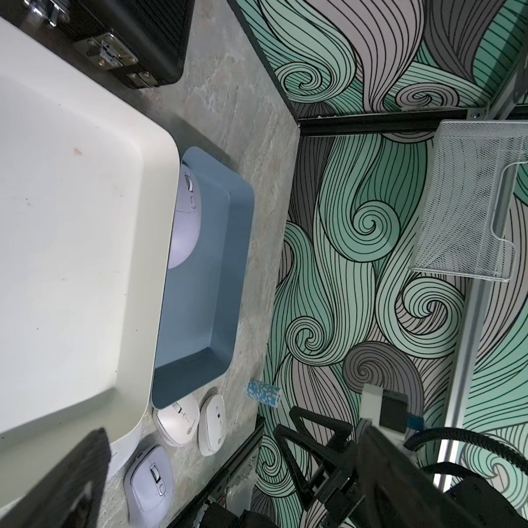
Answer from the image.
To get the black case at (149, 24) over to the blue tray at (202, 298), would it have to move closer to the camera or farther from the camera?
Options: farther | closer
farther

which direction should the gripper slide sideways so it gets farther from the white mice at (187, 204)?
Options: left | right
right

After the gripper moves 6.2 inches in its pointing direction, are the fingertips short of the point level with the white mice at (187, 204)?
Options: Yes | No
Yes

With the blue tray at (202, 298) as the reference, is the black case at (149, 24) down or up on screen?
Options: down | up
up

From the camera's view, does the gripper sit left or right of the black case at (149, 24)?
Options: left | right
right

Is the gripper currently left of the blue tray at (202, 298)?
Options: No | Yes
No

